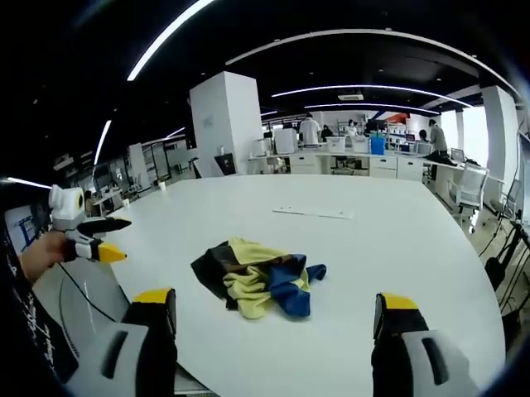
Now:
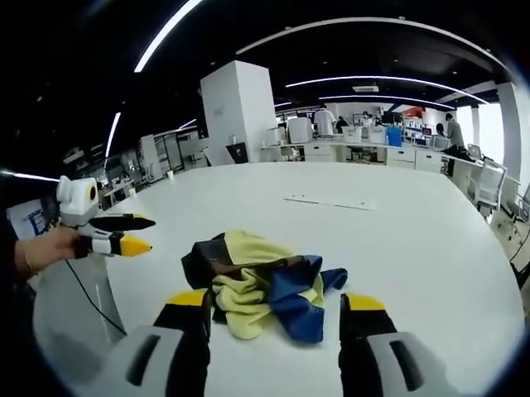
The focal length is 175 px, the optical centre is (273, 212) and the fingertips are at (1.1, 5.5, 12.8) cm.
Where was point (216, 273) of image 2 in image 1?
[227, 271]
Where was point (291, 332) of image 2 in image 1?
[286, 310]
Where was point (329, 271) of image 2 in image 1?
[312, 267]
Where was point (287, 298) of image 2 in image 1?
[282, 285]
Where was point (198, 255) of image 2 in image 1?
[211, 259]
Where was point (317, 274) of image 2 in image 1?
[303, 268]
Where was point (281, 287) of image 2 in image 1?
[277, 278]
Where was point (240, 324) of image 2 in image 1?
[249, 307]
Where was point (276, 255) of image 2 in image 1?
[270, 255]
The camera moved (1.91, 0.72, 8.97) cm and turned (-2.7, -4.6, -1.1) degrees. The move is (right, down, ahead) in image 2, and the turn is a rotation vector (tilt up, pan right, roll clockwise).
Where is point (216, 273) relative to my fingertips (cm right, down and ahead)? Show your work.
Same point in image 1: (227, 271)
Lens distortion: small
With the camera's turn undone = (227, 271) rotated by (2.7, 4.6, 1.1) degrees = (241, 260)
Disparity in x = 241 − 216 = 25 px
Pixels from centre = 241 − 273 = -32 px
Depth = (focal length × move right − pixels from centre × move ahead) ÷ disparity = (175 × 1.91 − (-32) × 8.97) ÷ 25 = (334.25 − (-287.04)) ÷ 25 = 621.29 ÷ 25 = 24.9 cm
Right of the camera ≈ -8.7 cm
Down from the camera ≈ 9.4 cm
From the fingertips = (right, down, depth) − fingertips = (-8.7, 9.4, 24.9) − (1.1, 5.5, 12.8) = (-9.8, 3.9, 12.1) cm
If I closed now, would that point be between the fingertips? no
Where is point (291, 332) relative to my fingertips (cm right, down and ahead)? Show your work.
Same point in image 1: (286, 310)
Lens distortion: too large to triangulate
Depth ≈ 17.2 cm
Right of the camera ≈ 2.1 cm
Down from the camera ≈ 14.2 cm
From the fingertips = (right, down, depth) − fingertips = (2.1, 14.2, 17.2) − (1.1, 5.5, 12.8) = (1.0, 8.7, 4.4) cm
If I closed now, would that point be between the fingertips? no
